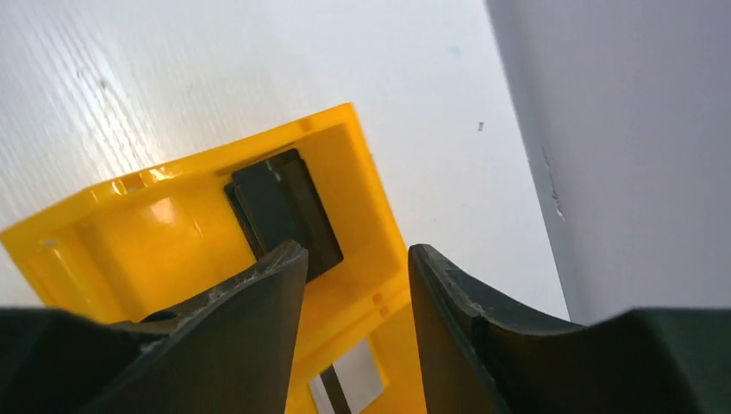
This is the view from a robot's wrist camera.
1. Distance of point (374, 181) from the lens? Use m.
0.228
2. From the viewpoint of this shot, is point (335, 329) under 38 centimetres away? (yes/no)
Yes
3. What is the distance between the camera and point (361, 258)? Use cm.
25.3
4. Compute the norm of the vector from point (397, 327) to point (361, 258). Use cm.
5.7
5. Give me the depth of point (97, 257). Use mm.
209
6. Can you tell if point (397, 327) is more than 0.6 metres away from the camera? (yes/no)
No
